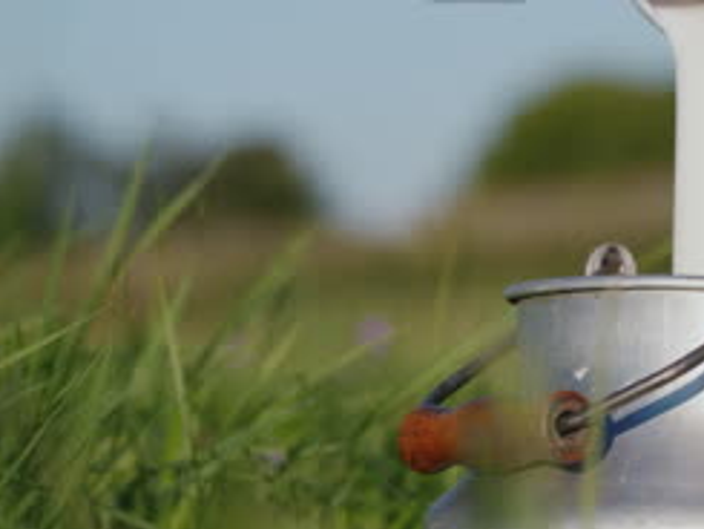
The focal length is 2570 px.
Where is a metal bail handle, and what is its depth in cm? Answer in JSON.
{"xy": [573, 412], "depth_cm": 106.3}
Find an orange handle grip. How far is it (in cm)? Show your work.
Location: (492, 435)
Opposite edges: (400, 441), (587, 429)
Apparent size = sqrt((587 - 400)**2 + (441 - 429)**2) = 187 px
Actual size ~ 7.8 cm
Distance = focal length * actual size / apparent size = 2570 * 7.8 / 187 = 107.2 cm
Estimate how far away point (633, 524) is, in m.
1.036
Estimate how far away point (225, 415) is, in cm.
151.4
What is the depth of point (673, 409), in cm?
106.8
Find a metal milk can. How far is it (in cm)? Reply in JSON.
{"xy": [693, 470], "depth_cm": 104.7}
